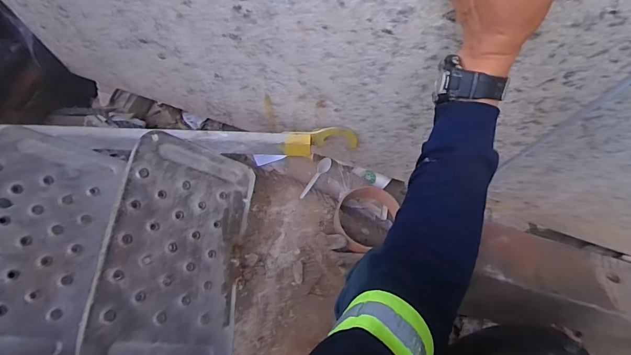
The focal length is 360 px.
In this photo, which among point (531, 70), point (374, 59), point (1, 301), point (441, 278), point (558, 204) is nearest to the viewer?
point (441, 278)

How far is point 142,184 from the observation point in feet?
2.068

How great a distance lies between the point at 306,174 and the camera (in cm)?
95.5

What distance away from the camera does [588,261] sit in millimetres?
787

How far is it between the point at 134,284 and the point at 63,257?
0.192m

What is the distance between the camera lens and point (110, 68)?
825 millimetres

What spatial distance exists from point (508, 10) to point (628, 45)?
0.543 feet

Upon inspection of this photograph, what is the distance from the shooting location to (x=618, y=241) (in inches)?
30.67

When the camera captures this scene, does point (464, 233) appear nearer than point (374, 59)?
Yes

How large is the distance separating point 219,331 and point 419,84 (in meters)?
0.546

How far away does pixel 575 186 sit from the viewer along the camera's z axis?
2.079 ft

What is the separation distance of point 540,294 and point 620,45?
0.500 meters

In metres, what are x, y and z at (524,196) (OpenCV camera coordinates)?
(0.433, 0.039, 0.741)

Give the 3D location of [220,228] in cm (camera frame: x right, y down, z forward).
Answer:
(-19.2, 10.2, 71.9)

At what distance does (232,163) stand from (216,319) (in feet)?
1.046

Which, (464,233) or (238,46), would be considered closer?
(464,233)

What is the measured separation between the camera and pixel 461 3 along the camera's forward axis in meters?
0.344

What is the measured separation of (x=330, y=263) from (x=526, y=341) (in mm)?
483

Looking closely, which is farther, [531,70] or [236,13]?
[236,13]

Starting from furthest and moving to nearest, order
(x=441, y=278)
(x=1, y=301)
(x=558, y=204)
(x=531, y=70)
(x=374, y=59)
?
1. (x=558, y=204)
2. (x=1, y=301)
3. (x=374, y=59)
4. (x=531, y=70)
5. (x=441, y=278)

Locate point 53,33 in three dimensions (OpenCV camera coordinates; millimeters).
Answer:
(-553, -302, 752)

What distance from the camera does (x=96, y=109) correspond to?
0.916 metres

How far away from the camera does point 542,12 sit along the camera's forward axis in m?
0.318
